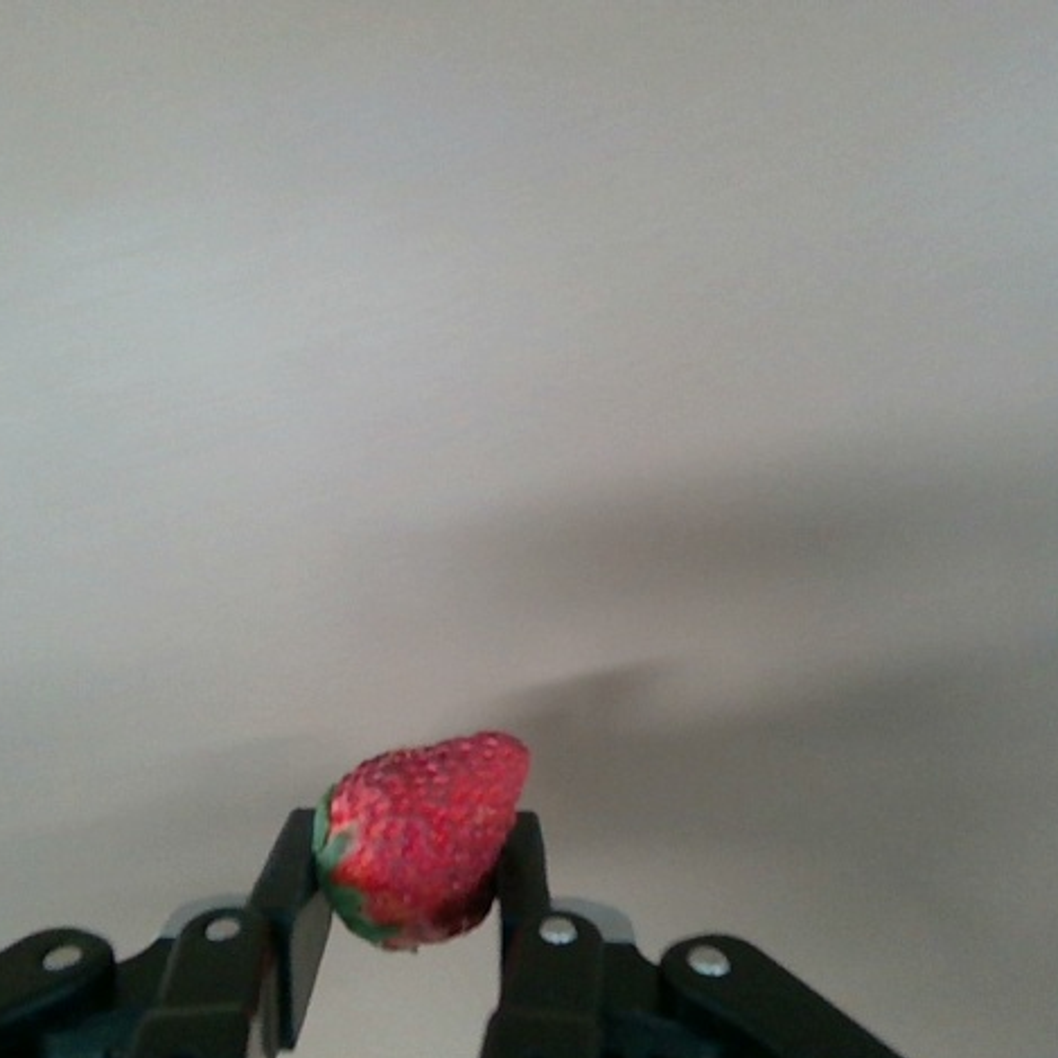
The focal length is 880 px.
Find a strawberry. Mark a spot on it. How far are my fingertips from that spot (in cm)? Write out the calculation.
Where the fingertips would meet: at (417, 862), depth ≈ 16.4 cm
Strawberry: at (411, 829), depth ≈ 13.6 cm
Ahead = object depth - fingertip depth = 13.6 - 16.4 = -2.8 cm
Right of the fingertips ≈ 0.1 cm
Down from the fingertips ≈ -1.5 cm
Total distance = sqrt(ahead^2 + right^2 + down^2) = sqrt((-2.8)^2 + 0.1^2 + (-1.5)^2) = 3.2 cm
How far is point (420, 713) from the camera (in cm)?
22.9
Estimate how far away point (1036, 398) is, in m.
0.207
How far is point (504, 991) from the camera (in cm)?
10.4
